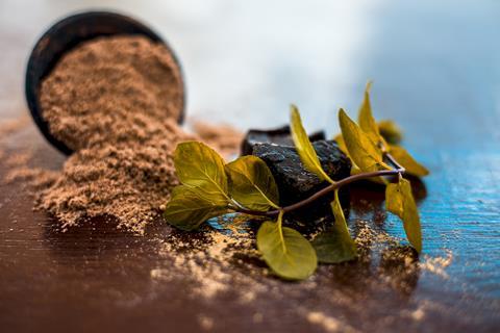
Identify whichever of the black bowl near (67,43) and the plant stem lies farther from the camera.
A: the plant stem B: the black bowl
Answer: B
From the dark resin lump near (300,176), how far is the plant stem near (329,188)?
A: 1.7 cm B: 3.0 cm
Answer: A
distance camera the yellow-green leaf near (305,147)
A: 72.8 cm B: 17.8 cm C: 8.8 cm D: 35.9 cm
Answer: D
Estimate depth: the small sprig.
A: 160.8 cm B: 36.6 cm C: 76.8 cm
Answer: B
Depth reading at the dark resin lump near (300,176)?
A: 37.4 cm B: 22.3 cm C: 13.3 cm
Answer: A
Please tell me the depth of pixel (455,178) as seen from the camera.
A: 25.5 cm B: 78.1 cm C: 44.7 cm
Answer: C
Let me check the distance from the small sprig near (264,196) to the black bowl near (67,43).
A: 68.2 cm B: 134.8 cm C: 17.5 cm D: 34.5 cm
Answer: C
